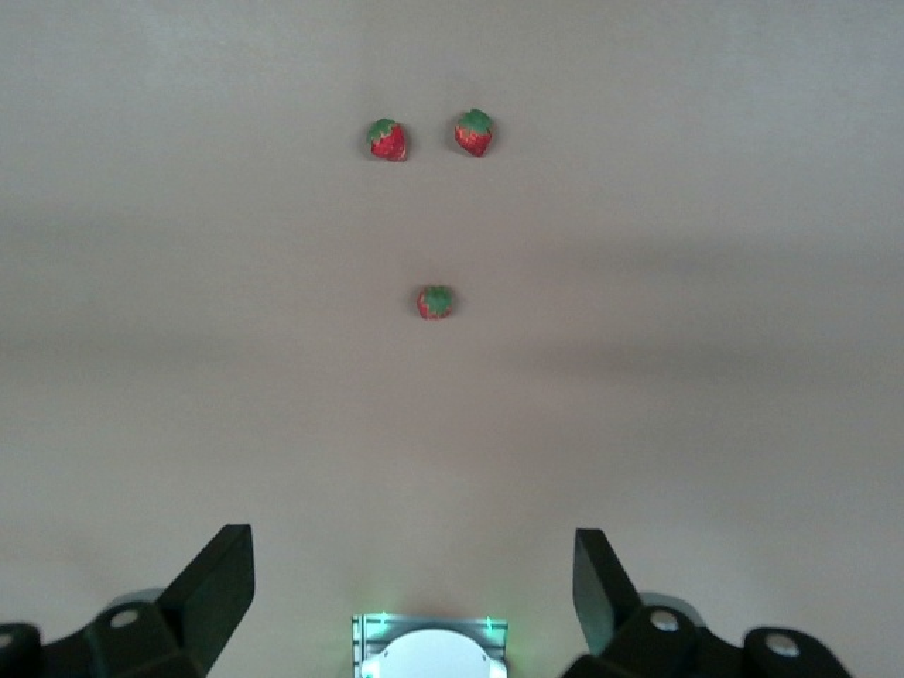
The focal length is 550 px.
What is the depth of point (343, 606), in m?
0.675
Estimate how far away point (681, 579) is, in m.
0.659
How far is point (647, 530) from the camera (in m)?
0.630
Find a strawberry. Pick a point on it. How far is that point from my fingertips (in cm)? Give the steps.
Where the fingertips would meet: at (419, 540), depth ≈ 16.4 cm
Strawberry: at (384, 134), depth ≈ 44.4 cm
Ahead = object depth − fingertip depth = 44.4 − 16.4 = 28.0 cm
Right of the fingertips ≈ -4.7 cm
Down from the fingertips ≈ -22.8 cm
Straight-line distance = √(ahead² + right² + down²) = √(28.0² + (-4.7)² + (-22.8)²) = 36.4 cm
